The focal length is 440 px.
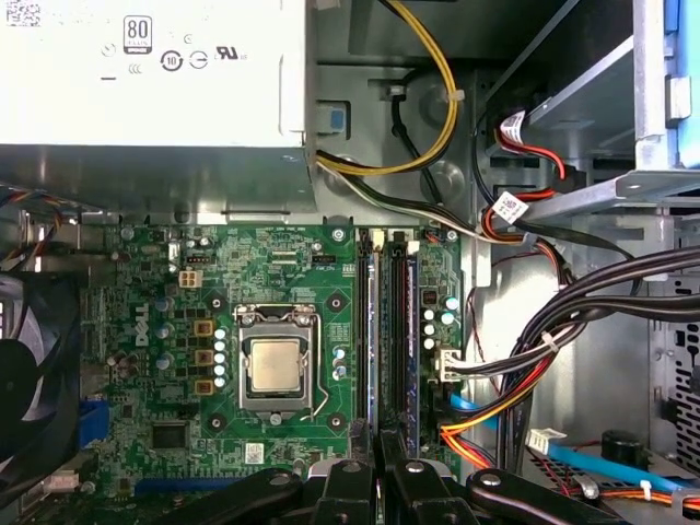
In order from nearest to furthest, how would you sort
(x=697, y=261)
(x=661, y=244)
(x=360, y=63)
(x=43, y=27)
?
(x=43, y=27) < (x=697, y=261) < (x=661, y=244) < (x=360, y=63)

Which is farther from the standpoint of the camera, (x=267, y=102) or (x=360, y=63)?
(x=360, y=63)

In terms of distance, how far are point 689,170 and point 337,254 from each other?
183 millimetres

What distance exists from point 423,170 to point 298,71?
0.546 ft

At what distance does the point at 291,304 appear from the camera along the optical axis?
274 mm

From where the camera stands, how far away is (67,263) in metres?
0.236

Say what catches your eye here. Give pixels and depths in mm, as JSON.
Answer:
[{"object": "power supply", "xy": [143, 77], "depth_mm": 132}, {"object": "green motherboard", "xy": [165, 361], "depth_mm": 263}]

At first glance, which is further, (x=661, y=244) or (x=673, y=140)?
(x=661, y=244)

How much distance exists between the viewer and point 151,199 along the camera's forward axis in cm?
23.4

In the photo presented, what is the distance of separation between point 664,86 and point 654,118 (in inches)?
0.41

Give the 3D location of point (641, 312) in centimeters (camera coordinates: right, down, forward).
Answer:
(13.5, 2.0, 19.7)

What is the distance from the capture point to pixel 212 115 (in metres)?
0.133

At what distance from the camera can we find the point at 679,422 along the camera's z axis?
0.288 meters

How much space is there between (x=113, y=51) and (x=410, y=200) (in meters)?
0.186

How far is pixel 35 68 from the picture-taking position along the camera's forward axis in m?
0.131

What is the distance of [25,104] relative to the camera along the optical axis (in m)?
0.131

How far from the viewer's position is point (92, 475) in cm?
26.3

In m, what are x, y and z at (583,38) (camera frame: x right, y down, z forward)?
(0.097, -0.095, 0.177)
